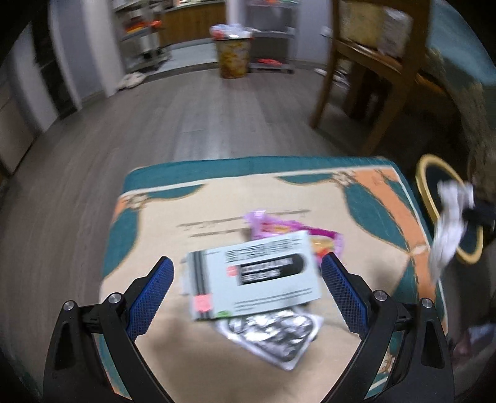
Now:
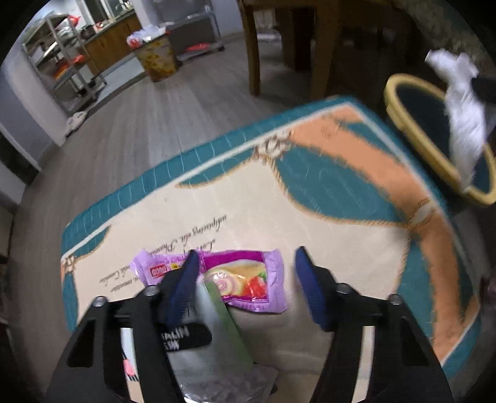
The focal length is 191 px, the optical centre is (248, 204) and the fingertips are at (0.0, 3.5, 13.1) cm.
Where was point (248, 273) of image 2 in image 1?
[323, 244]
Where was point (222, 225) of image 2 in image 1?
[306, 215]
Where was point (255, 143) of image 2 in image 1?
[333, 171]
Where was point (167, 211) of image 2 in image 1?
[265, 191]
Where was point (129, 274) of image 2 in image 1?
[220, 227]
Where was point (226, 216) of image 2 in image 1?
[309, 210]
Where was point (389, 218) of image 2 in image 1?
[400, 244]
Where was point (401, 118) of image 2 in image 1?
[423, 187]
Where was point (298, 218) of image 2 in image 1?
[351, 226]
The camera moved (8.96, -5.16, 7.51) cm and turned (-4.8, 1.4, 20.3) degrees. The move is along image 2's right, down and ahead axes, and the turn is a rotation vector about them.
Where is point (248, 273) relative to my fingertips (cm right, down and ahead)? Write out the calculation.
In image 1: (323, 244)
Lens distortion: too large to triangulate
Estimated depth ≈ 13.1 cm
Right of the camera ≈ 0.0 cm
Down from the camera ≈ 4.9 cm
Offset = (right, down, depth) - fingertips = (0.0, 4.9, 13.1) - (0.0, 3.5, 13.1) = (0.0, 1.4, 0.0) cm
Between the fingers? maybe
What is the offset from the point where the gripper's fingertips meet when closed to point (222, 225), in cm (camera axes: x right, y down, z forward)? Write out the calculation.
In image 1: (306, 215)
Lens distortion: small
Without the rotation = (306, 215) rotated by (4.8, -1.4, -20.3) degrees = (299, 179)
Disparity in x = 299 - 222 = 77 px
Pixels from centre = 299 - 248 = 51 px
Depth = (focal length * move right - pixels from centre * move ahead) / disparity = (191 * 8.96 - 51 * 7.51) / 77 = (1711.36 - 383.01) / 77 = 1328.35 / 77 = 17.3 cm
Right of the camera = (x - centre x) * depth / focal length = (222 - 248) * 17.3 / 191 = -2.4 cm
Down from the camera = (y - centre y) * depth / focal length = (225 - 204) * 17.3 / 191 = 1.9 cm
Offset = (right, down, depth) - fingertips = (-2.4, 1.9, 17.3) - (0.0, 3.5, 13.1) = (-2.4, -1.6, 4.2) cm
Between the fingers? no
